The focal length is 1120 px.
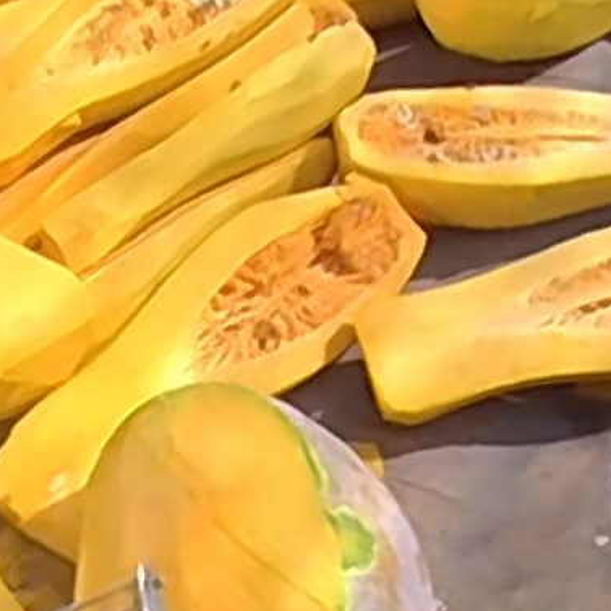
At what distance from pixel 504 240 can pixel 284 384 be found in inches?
7.83

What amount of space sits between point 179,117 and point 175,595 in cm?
39.5

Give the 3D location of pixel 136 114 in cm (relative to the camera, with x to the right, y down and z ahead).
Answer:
(-11.2, -13.0, 77.6)

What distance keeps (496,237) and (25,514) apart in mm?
360

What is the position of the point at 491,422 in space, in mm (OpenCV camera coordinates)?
(117, 74, 697)

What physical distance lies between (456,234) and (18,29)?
1.178 feet

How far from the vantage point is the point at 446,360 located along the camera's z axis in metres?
0.674

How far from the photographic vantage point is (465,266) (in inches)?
31.30

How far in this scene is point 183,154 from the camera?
2.530 ft

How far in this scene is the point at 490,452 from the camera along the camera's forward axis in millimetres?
683

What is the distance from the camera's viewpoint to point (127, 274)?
28.00 inches

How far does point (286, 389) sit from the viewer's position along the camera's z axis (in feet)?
2.318

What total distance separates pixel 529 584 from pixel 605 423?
0.119 meters

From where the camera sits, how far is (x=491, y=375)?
65.9 cm

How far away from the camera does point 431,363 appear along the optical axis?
2.216 feet

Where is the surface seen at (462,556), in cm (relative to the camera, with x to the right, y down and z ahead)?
(9.0, 14.3, 63.5)

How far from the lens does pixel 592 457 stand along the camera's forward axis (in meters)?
0.663
